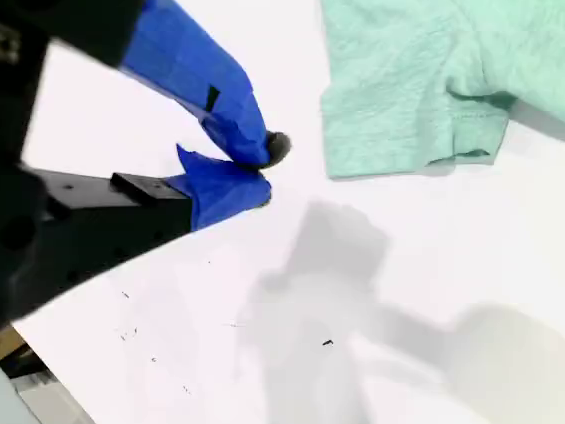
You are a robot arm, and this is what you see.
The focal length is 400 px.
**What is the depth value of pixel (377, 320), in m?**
0.156

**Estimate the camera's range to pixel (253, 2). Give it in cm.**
19.0

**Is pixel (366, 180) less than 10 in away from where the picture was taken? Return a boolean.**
true

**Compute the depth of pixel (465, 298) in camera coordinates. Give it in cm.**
13.6

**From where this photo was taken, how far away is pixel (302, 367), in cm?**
17.6

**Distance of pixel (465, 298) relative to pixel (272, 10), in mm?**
150

